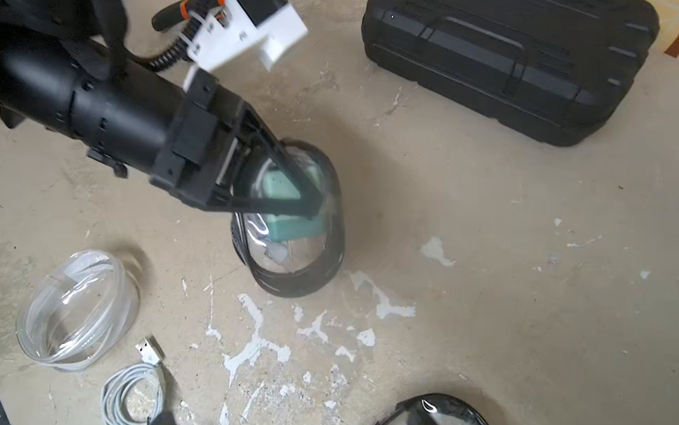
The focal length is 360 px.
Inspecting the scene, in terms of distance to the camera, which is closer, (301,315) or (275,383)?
(275,383)

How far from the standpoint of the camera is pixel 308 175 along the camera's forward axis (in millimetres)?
239

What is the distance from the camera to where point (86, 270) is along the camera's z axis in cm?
33.2

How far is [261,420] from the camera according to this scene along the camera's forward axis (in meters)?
0.280

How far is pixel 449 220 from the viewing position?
13.94 inches

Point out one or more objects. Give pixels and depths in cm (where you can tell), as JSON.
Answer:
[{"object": "clear case", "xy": [76, 307]}, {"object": "black-rimmed oval case", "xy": [292, 237], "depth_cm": 24.2}, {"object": "coiled white cable", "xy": [134, 395]}]

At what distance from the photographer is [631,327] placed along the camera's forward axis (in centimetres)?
31.3

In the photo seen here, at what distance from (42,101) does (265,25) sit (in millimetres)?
136

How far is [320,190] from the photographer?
0.246m

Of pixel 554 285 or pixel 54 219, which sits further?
pixel 54 219

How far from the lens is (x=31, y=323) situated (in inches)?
11.26

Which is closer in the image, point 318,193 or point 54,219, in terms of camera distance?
point 318,193

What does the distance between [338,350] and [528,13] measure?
0.336m

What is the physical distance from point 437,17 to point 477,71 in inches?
2.50

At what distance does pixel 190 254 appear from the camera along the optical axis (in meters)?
0.341

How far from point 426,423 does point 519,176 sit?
0.331m

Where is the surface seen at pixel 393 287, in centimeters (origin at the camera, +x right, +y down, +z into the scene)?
(4.5, 6.3, 32.6)

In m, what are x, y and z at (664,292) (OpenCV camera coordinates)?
(0.258, 0.061, 0.325)
